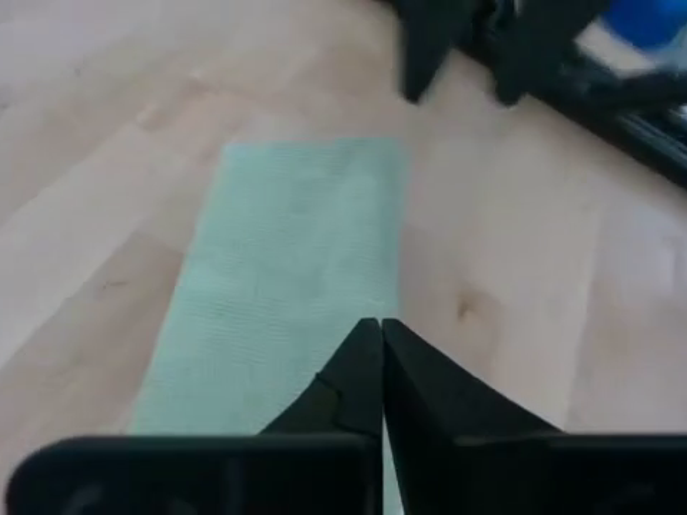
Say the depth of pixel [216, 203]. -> 24.0 centimeters
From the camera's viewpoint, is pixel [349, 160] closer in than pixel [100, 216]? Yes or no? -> No
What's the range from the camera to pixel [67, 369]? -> 18.3 centimeters
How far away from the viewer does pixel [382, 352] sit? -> 8.6 centimeters
